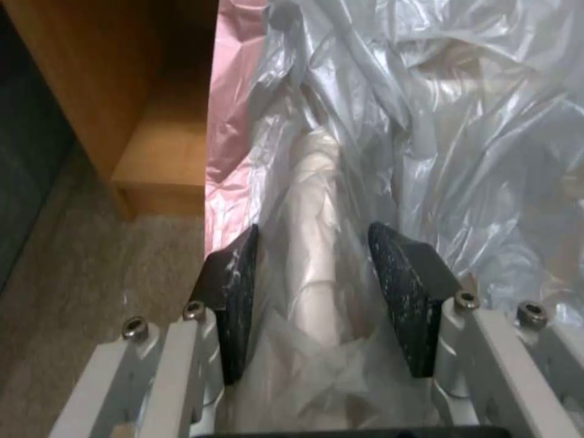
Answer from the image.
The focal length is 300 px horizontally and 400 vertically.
Estimate how far from the lens pixel (118, 129) is. Use mm. Return JSON.
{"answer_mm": 381}
depth from camera for pixel (271, 118)
Use mm. Return JSON.
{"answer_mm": 142}
Tell me the distance from the camera to pixel (31, 193). Use mm. Return JSON.
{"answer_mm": 407}
Pick the nearer of pixel (208, 63) and pixel (167, 145). Return JSON.
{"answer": "pixel (167, 145)"}
How far away does pixel (373, 87) sit from the point where this was shot (mm)? Return JSON.
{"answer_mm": 137}
If I'm looking through this camera, how far away is pixel (93, 84) (mm)? Return JSON.
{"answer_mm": 334}
